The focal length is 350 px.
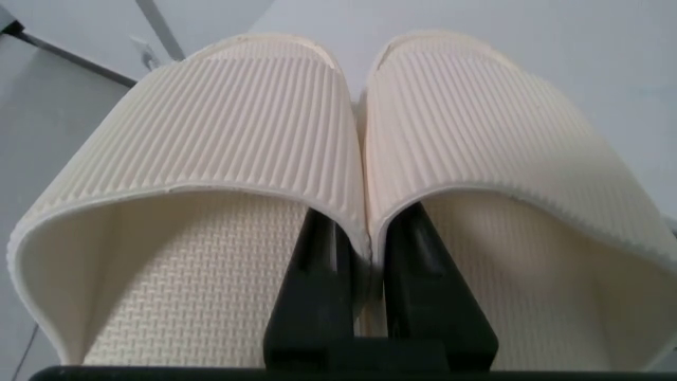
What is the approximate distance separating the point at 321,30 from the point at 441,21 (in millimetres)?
128

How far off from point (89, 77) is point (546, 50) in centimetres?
178.5

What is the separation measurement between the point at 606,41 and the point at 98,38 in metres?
1.481

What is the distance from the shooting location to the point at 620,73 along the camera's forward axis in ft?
1.077

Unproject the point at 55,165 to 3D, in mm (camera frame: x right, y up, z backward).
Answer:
(-1118, 90, -1378)

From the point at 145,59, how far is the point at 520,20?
1188 millimetres

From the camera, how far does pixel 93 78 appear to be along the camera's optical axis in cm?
151.8

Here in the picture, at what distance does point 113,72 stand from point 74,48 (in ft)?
0.590

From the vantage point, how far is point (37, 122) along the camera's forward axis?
1.465 meters

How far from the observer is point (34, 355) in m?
1.108

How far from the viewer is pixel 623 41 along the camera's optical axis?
1.135ft

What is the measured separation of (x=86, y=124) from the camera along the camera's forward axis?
143.5 cm

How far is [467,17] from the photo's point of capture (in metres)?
0.369

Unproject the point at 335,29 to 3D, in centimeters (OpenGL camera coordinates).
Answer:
(-0.1, 16.9, -37.0)

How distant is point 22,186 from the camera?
1.365 m

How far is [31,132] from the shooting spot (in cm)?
145.1

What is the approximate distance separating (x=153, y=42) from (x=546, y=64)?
110.3 cm

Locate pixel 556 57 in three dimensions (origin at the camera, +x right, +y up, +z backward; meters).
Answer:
(0.215, 0.128, -0.340)
